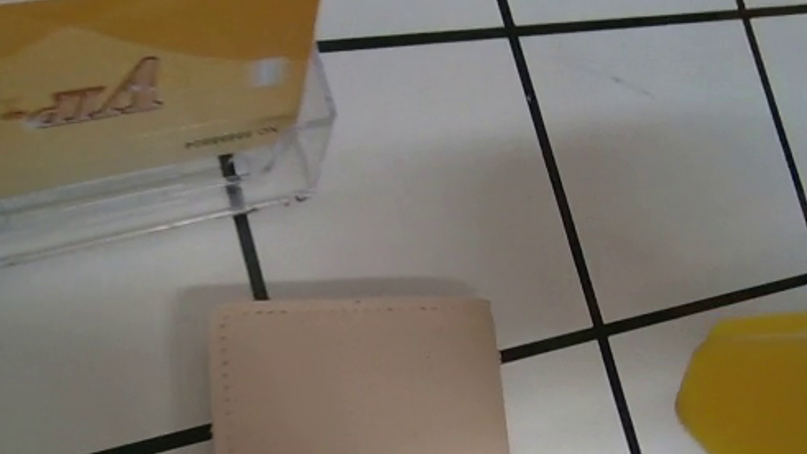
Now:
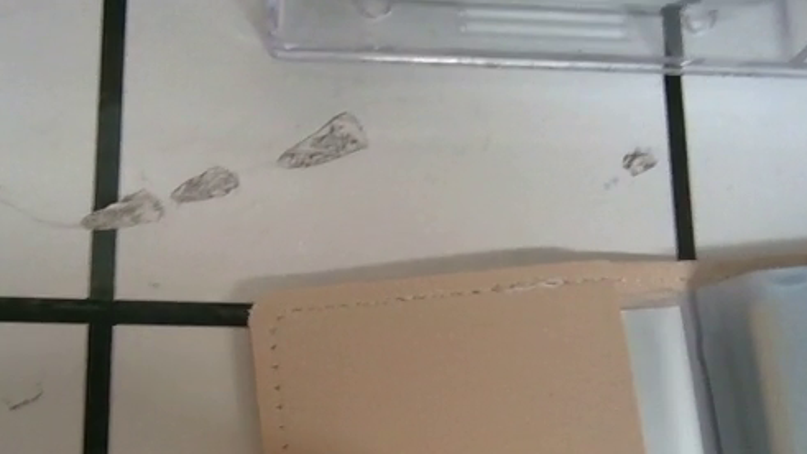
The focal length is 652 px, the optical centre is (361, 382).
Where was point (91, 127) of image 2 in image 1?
out of view
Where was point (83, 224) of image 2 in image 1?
out of view
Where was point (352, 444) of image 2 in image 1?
out of view
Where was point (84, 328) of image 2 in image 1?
out of view
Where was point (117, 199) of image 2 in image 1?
out of view
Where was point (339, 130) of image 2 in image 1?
out of view
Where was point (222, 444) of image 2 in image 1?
out of view
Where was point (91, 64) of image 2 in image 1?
out of view
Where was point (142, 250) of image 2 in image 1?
out of view
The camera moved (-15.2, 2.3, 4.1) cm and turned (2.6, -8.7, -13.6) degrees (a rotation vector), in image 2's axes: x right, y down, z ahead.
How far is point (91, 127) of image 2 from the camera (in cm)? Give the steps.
Match in image 1: out of view, so can't triangulate
Estimated depth ≈ 10.2 cm
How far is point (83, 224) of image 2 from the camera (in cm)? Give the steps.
Match in image 1: out of view, so can't triangulate
Estimated depth ≈ 10.0 cm
